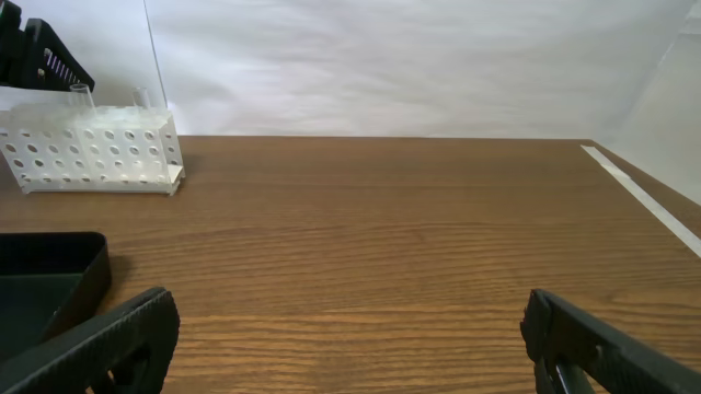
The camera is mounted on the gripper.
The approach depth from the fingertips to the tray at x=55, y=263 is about 14.8 cm.
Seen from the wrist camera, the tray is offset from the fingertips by 27.4 cm to the left.
